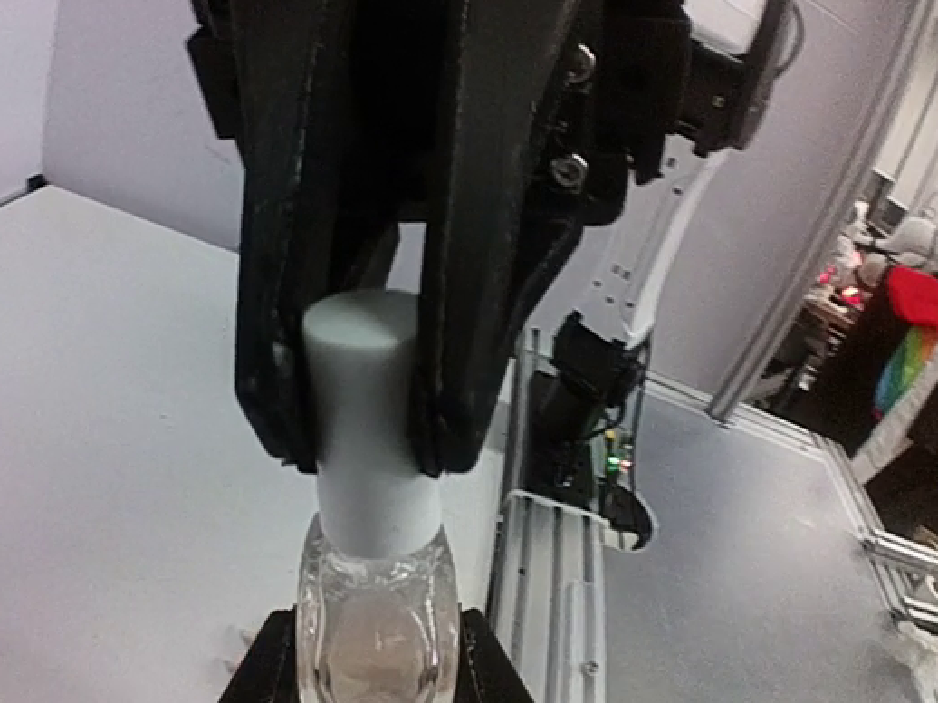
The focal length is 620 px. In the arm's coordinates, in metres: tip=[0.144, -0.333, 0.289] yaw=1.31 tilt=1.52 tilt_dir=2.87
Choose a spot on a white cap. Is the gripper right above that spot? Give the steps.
White cap: at (379, 502)
Going straight down, the gripper lands at: (383, 630)
Gap right in the picture ≈ -0.010 m
Gap up in the picture ≈ -0.003 m
Picture right, in the arm's axes = (cos(yaw), sin(yaw)) = (cos(1.31), sin(1.31)) = (0.258, 0.966)
Picture up, in the arm's axes = (-sin(yaw), cos(yaw)) = (-0.966, 0.258)
Move = gap right × picture right + gap up × picture up = -0.010 × (0.258, 0.966) + (-0.003) × (-0.966, 0.258) = (0.000, -0.010) m
Target = tip + move = (0.144, -0.333) + (0.000, -0.010) = (0.144, -0.343) m
Distance to move = √(0.000² + (-0.010)²) = 0.010 m
Lined up (within 0.02 m)? 0.010 < 0.02, so yes
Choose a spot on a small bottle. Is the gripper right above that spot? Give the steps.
Small bottle: at (379, 615)
Going straight down, the gripper lands at: (383, 630)
Gap right in the picture ≈ -0.006 m
Gap up in the picture ≈ -0.010 m, after correcting for the viewing angle (in raw pixels, the point is above the landing spot)
Picture right, in the arm's axes = (cos(yaw), sin(yaw)) = (cos(1.31), sin(1.31)) = (0.258, 0.966)
Picture up, in the arm's axes = (-sin(yaw), cos(yaw)) = (-0.966, 0.258)
Move = gap right × picture right + gap up × picture up = -0.006 × (0.258, 0.966) + (-0.010) × (-0.966, 0.258) = (0.008, -0.008) m
Target = tip + move = (0.144, -0.333) + (0.008, -0.008) = (0.152, -0.341) m
Distance to move = √(0.008² + (-0.008)²) = 0.011 m
Lined up (within 0.02 m)? 0.011 < 0.02, so yes
